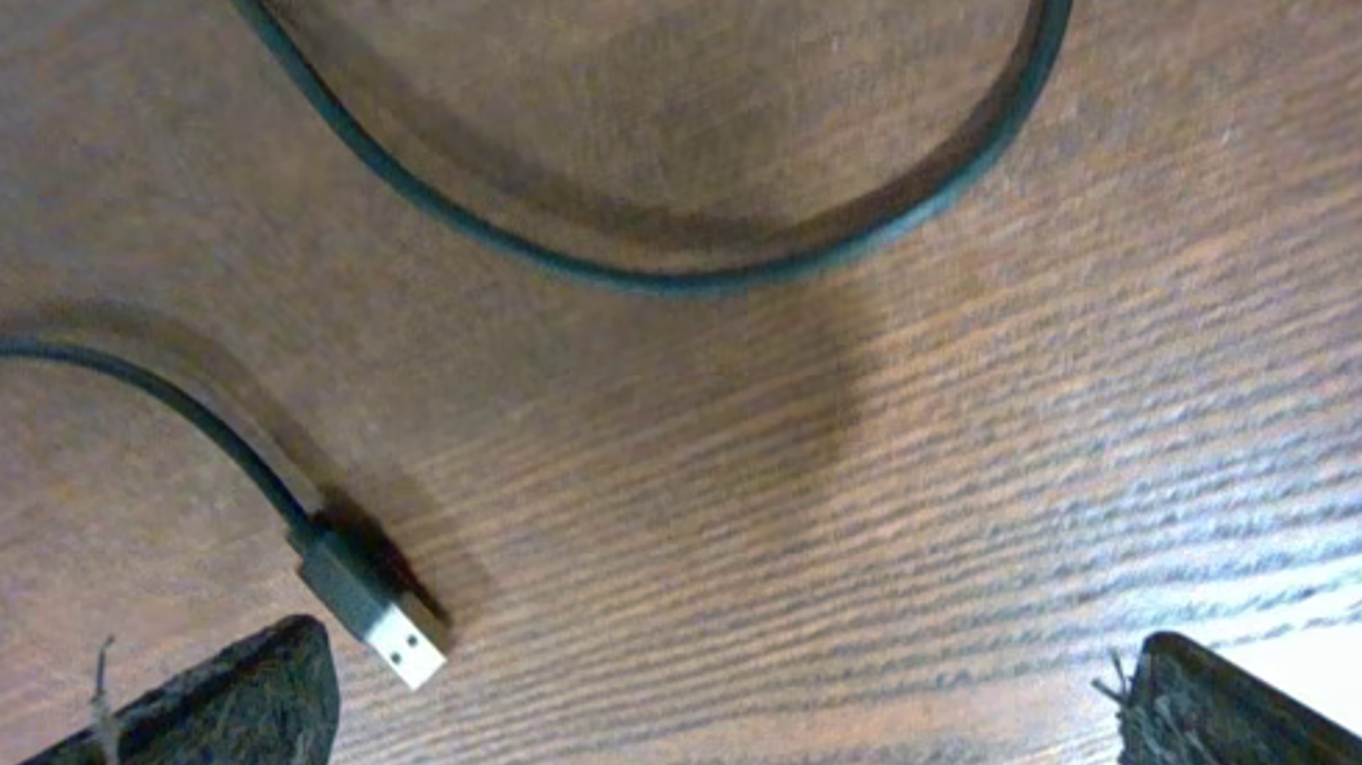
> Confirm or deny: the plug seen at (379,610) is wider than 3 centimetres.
Nope
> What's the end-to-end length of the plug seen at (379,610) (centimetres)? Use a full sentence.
From one end to the other, the plug seen at (379,610) is roughly 3.1 centimetres.
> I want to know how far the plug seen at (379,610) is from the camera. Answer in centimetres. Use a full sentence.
The distance between the lens and the plug seen at (379,610) is 15.2 centimetres.
